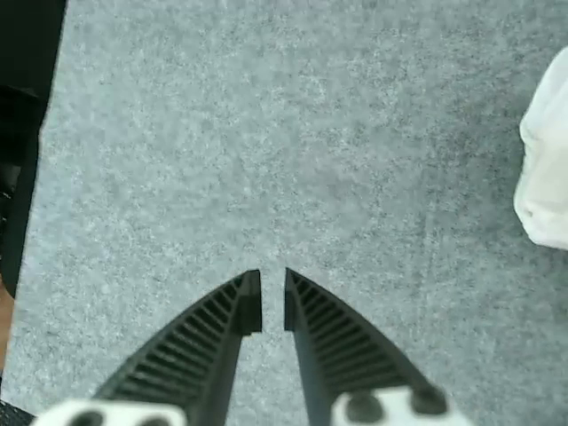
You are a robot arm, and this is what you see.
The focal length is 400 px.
Judge whether the surface at [462, 261] lies more than 20 cm away from the camera. Return JSON.

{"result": true}

How far is the surface at [245, 391] from me, looking through this camera in centimetres? Return JSON.

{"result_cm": 31.5}

Does the surface at [43, 272] or the gray mat near [266, 133] sit farther from the camera? Return JSON.

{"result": "surface at [43, 272]"}

Please report the distance between the lens and the surface at [451, 374]. Report lengths in centimetres. Return JSON.

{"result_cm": 26.7}

Has the surface at [132, 236] got more than 20 cm of space between it and the camera? Return JSON.

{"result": true}

Of the two, the surface at [533, 331] and the surface at [296, 254], which is closest to the camera? Return JSON.

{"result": "surface at [533, 331]"}

